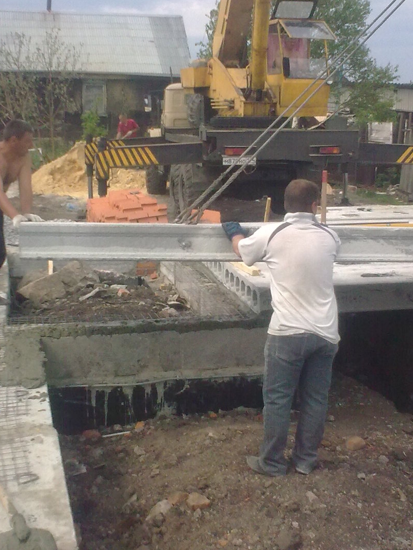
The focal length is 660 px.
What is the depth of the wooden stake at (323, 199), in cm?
422.3
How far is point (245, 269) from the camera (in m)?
5.037
